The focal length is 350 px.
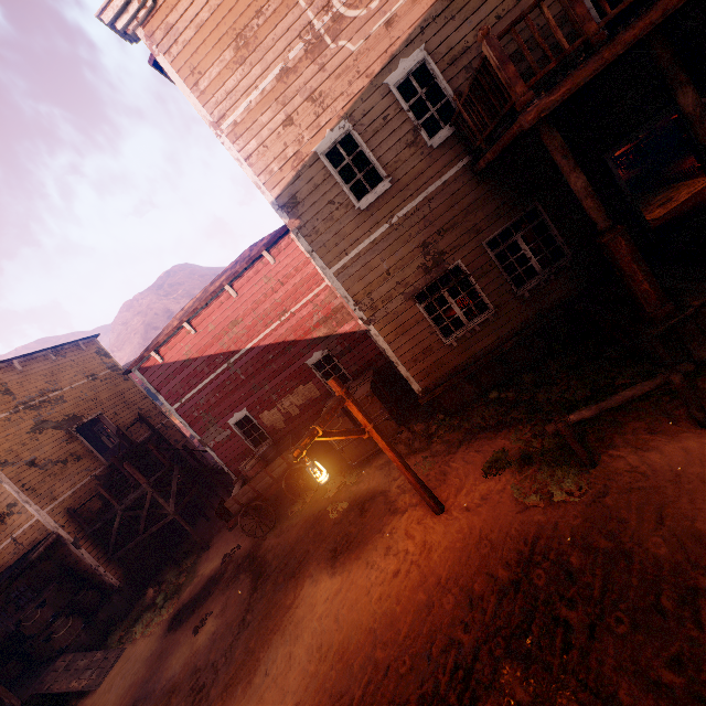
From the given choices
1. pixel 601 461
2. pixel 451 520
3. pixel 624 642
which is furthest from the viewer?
pixel 451 520

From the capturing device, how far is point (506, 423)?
7770mm

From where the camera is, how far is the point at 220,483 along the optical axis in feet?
51.8

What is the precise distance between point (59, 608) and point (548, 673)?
52.1 feet

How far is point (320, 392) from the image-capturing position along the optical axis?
12758mm

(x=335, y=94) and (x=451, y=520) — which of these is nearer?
(x=451, y=520)

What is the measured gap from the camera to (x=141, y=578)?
14.3 metres

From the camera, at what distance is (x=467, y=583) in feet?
17.2

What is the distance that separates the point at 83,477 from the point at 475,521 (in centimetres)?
1654

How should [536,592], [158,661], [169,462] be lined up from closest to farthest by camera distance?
[536,592] → [158,661] → [169,462]

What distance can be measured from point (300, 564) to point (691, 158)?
53.8 ft

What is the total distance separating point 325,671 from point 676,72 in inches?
398

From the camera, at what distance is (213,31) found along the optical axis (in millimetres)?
7566

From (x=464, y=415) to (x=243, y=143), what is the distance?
848 centimetres

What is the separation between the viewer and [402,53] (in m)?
7.32

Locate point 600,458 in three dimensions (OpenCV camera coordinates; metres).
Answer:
(3.81, 1.62, 5.43)

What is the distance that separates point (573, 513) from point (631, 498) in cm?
75

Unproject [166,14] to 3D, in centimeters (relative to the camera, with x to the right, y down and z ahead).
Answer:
(-400, -724, 756)

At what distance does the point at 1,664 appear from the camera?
12.9 m

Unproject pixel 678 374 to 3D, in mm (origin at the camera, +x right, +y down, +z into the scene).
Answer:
(4285, 283, 4641)

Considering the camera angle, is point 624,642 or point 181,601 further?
point 181,601

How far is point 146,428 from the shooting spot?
1908cm
